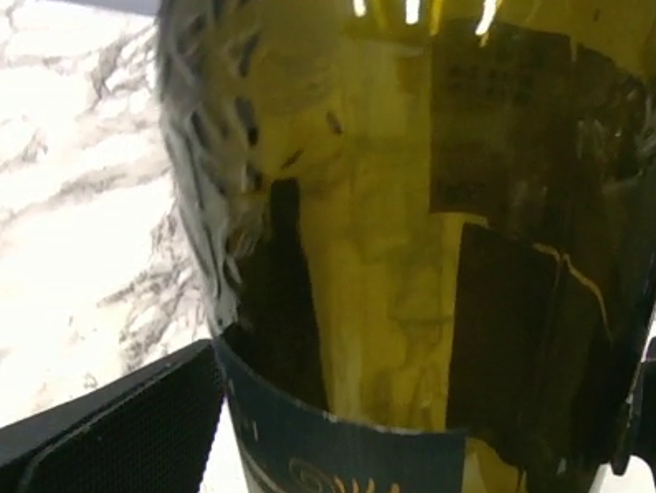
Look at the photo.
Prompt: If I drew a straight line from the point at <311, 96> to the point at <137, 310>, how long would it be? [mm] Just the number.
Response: 353

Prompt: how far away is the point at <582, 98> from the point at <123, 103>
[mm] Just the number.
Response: 517

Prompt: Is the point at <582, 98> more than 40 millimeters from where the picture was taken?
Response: Yes

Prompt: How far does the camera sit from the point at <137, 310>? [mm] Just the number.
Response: 417

